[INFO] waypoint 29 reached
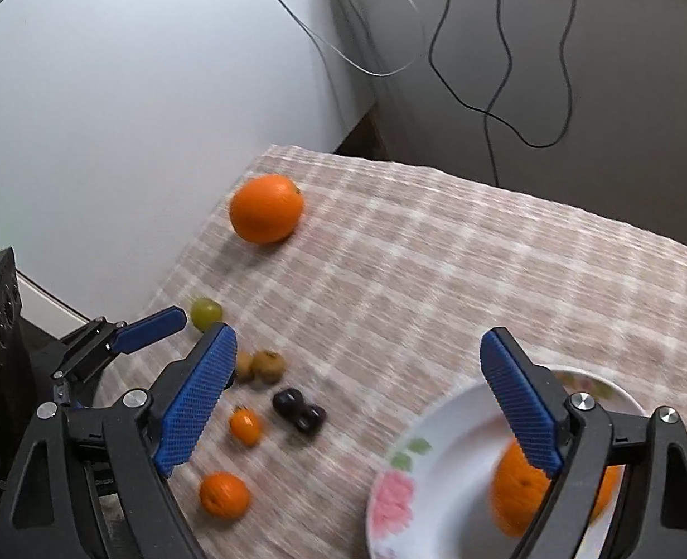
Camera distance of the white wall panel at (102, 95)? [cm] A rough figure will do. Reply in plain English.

Looks like 26 centimetres.

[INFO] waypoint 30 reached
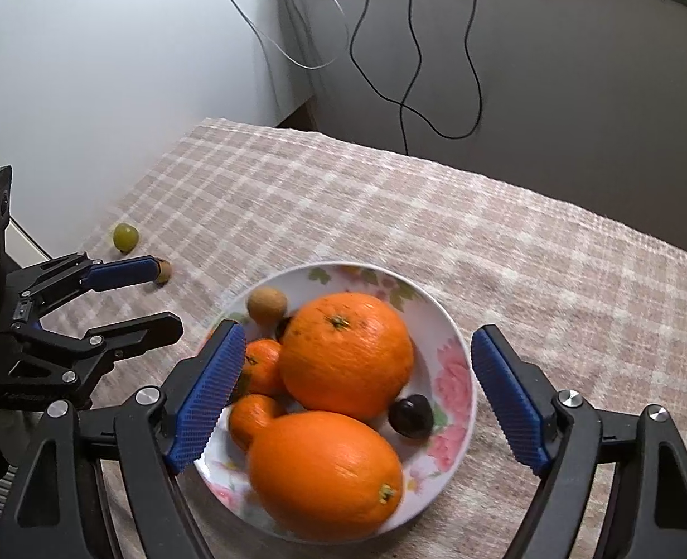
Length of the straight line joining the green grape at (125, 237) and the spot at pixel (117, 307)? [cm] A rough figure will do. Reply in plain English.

About 9 centimetres apart.

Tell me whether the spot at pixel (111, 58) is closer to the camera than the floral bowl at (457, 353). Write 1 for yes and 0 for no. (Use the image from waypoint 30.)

0

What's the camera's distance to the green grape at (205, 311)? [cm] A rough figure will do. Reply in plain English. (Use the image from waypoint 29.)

It's about 31 centimetres away.

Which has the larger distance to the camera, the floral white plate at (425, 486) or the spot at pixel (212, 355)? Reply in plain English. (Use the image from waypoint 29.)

Farther: the floral white plate at (425, 486)

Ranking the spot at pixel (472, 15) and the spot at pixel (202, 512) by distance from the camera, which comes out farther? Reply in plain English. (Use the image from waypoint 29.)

The more distant is the spot at pixel (472, 15).

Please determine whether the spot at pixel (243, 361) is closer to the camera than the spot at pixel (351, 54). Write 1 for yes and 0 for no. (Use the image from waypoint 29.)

1

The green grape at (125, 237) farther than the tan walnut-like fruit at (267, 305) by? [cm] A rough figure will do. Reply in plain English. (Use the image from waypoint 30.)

12 centimetres farther.

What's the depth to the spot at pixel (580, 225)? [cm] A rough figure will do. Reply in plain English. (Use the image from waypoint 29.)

24 centimetres, roughly.

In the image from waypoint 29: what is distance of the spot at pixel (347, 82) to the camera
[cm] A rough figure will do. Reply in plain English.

Somewhere near 56 centimetres.

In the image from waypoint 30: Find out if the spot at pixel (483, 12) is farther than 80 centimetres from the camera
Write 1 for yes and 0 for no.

0

